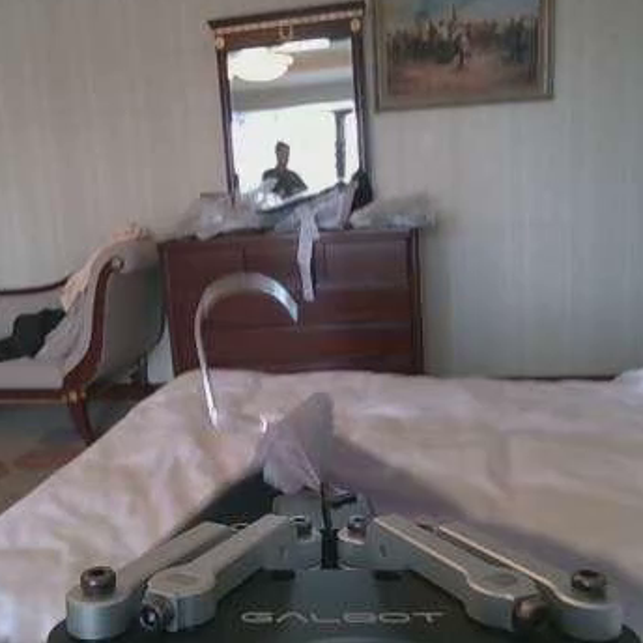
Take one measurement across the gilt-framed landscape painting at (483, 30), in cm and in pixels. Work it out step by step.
True size ≈ 78.4 cm
Opposite edges: (375, 39), (550, 26)
Size in pixels = √((550 − 375)² + (39 − 26)²) = 175 px
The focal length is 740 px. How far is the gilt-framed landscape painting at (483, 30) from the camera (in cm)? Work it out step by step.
Distance = focal length × true size / size in pixels = 740 × 78.4 / 175 = 331.5 cm
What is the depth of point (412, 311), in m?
3.171
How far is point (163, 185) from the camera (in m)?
3.820
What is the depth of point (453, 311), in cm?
362.8
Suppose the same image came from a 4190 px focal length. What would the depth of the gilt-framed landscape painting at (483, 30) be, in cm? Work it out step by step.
Distance = focal length × true size / size in pixels = 4190 × 78.4 / 175 = 1877.1 cm
